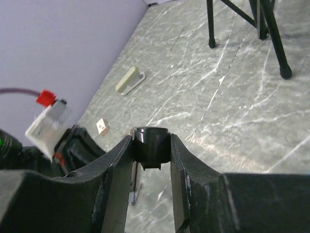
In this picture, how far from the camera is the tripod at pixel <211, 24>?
The depth is 44.5 cm.

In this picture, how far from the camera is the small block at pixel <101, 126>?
The depth is 63.1 cm.

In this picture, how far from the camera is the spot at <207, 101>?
The depth is 45.1 cm.

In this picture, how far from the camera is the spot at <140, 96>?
The depth is 60.4 cm.

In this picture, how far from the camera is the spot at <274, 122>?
The depth is 34.7 cm.

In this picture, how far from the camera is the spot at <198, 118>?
The depth is 44.4 cm.

